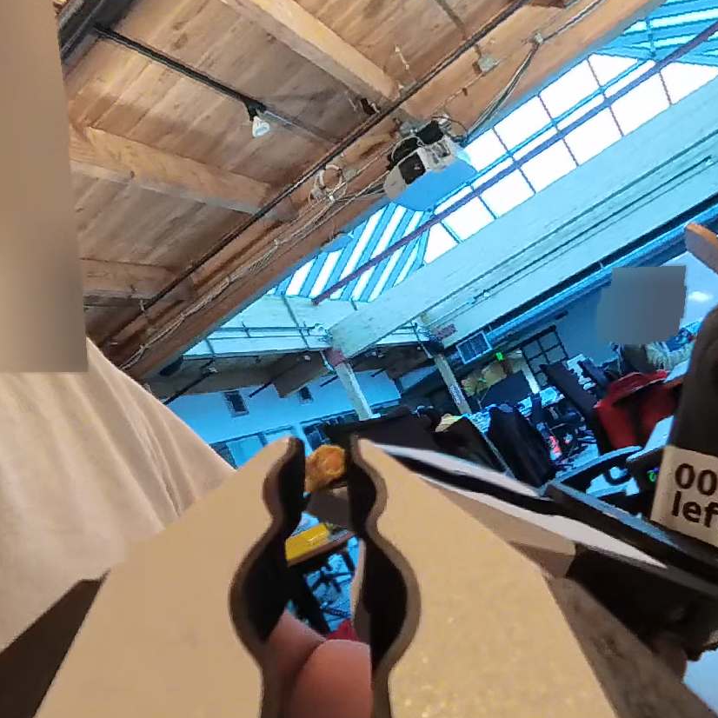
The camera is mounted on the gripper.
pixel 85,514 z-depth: 0.315 metres
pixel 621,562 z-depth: 0.165 metres
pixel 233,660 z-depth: 0.076 metres
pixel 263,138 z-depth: 5.468 metres
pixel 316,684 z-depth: 0.423 metres
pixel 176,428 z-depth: 0.408 metres
